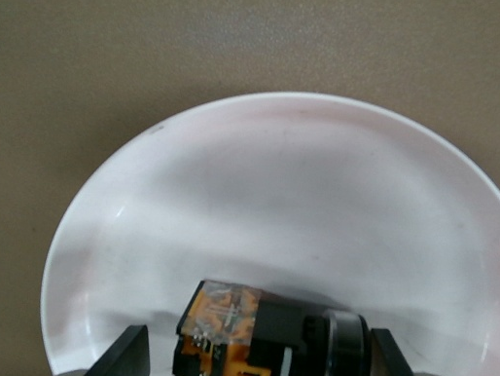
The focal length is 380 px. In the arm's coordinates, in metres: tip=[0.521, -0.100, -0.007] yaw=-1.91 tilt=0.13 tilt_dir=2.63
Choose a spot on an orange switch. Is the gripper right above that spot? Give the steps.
Orange switch: pixel (266, 352)
Spot straight below the gripper: (262, 337)
Error right in the picture ≈ 0.005 m
Error up in the picture ≈ 0.020 m, ignoring height (the point only appears below the landing spot because of the viewpoint)
Picture right, in the arm's axes = (cos(yaw), sin(yaw)) = (cos(-1.91), sin(-1.91)) = (-0.333, -0.943)
Picture up, in the arm's axes = (-sin(yaw), cos(yaw)) = (0.943, -0.333)
Move = error right × picture right + error up × picture up = 0.005 × (-0.333, -0.943) + 0.020 × (0.943, -0.333) = (0.017, -0.011) m
Target = tip + move = (0.521, -0.100) + (0.017, -0.011) = (0.538, -0.111) m
Length of the move = √(0.017² + (-0.011)²) = 0.02025 m
Lined up (within 0.02 m)? 0.02025 ≥ 0.02, so no
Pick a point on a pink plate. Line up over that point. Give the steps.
Pink plate: pixel (295, 207)
Spot straight below the gripper: (262, 337)
Error right in the picture ≈ 0.015 m
Error up in the picture ≈ 0.060 m
Picture right, in the arm's axes = (cos(yaw), sin(yaw)) = (cos(-1.91), sin(-1.91)) = (-0.333, -0.943)
Picture up, in the arm's axes = (-sin(yaw), cos(yaw)) = (0.943, -0.333)
Move = error right × picture right + error up × picture up = 0.015 × (-0.333, -0.943) + 0.060 × (0.943, -0.333) = (0.052, -0.034) m
Target = tip + move = (0.521, -0.100) + (0.052, -0.034) = (0.573, -0.134) m
Length of the move = √(0.052² + (-0.034)²) = 0.062 m
Lined up to begin with (within 0.02 m)? 0.062 ≥ 0.02, so no
